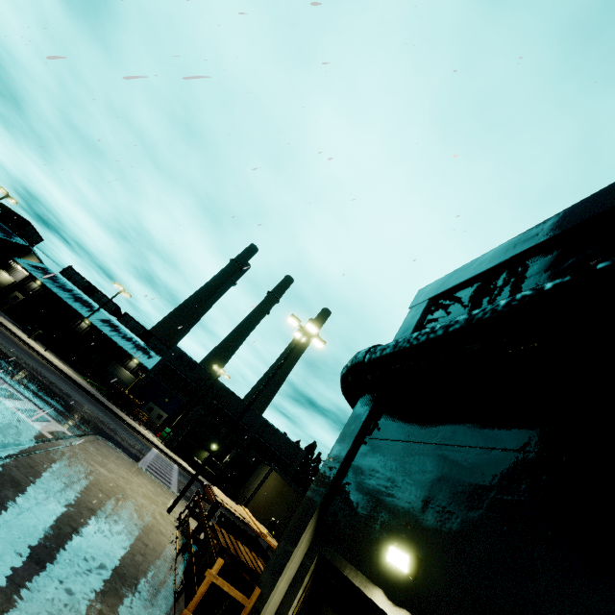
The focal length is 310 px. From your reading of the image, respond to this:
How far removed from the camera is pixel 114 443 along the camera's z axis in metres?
18.0

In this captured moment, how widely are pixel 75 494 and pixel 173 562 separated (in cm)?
313

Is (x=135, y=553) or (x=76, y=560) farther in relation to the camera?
(x=135, y=553)

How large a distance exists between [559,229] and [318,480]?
8.03m

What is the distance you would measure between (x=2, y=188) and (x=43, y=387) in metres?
31.2

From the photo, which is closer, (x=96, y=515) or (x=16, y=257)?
(x=96, y=515)

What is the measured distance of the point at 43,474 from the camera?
7.41 metres

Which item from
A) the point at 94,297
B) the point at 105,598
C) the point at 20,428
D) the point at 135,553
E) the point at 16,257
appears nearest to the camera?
the point at 105,598

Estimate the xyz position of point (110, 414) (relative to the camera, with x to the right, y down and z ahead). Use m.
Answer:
(-17.79, 9.70, 27.84)

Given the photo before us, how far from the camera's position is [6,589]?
3.89 metres

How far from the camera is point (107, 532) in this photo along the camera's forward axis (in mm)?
7070

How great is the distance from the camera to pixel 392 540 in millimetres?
4867

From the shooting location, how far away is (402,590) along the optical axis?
4.17 metres

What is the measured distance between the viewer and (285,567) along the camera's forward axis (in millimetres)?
6242

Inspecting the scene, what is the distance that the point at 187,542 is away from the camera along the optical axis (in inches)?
340

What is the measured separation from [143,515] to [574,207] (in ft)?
47.8

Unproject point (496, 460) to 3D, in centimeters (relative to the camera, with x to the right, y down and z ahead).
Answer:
(269, 219, 439)

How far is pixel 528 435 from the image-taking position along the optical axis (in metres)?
4.25

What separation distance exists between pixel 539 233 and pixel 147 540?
12.7 metres

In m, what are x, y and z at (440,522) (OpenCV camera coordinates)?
(1.91, 3.08, 4.41)

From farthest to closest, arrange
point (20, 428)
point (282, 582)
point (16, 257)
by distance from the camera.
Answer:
point (16, 257) > point (20, 428) > point (282, 582)

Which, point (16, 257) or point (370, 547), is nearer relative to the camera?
point (370, 547)

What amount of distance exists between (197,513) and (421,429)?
1082cm
